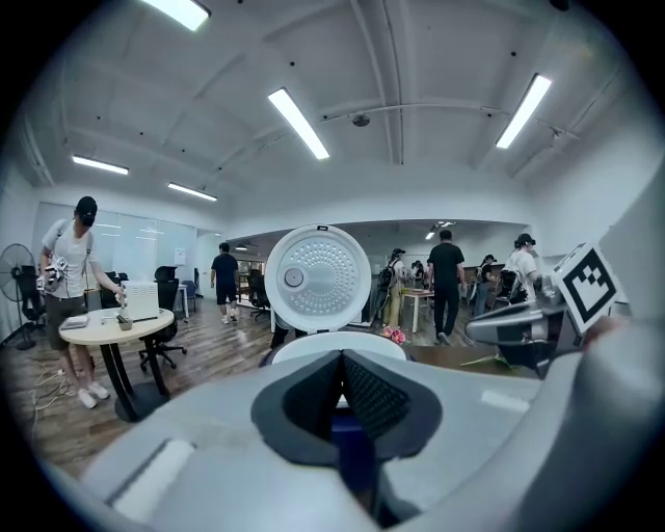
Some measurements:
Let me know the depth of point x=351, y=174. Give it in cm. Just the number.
306.4
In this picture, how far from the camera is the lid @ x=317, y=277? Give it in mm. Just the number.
383
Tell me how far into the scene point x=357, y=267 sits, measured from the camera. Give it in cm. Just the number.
41.8
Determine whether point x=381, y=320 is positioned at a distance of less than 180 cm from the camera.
nope
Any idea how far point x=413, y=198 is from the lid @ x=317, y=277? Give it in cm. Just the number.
307.3
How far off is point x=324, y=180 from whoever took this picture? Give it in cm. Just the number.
328.0
